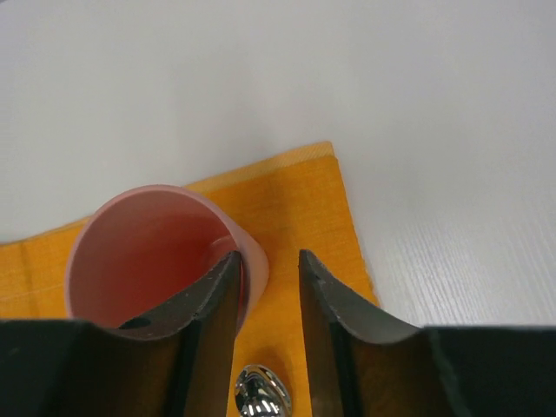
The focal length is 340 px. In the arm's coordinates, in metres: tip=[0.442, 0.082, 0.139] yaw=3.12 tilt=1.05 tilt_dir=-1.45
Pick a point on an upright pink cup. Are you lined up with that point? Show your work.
Upright pink cup: at (148, 252)
Where the gripper would land if lowered straight down: (305, 261)
Error right in the image ≈ -0.088 m
Error up in the image ≈ 0.003 m
Image right, in the arm's axes = (cos(yaw), sin(yaw)) = (cos(3.12), sin(3.12)) = (-1.000, 0.022)
Image up, in the arm's axes = (-sin(yaw), cos(yaw)) = (-0.022, -1.000)
Move = error right × image right + error up × image up = -0.088 × (-1.000, 0.022) + 0.003 × (-0.022, -1.000) = (0.088, -0.005) m
Target = tip + move = (0.442, 0.082) + (0.088, -0.005) = (0.530, 0.077) m
Length of the move = √(0.088² + (-0.005)²) = 0.088 m
Lined up (within 0.02 m)? 0.088 ≥ 0.02, so no
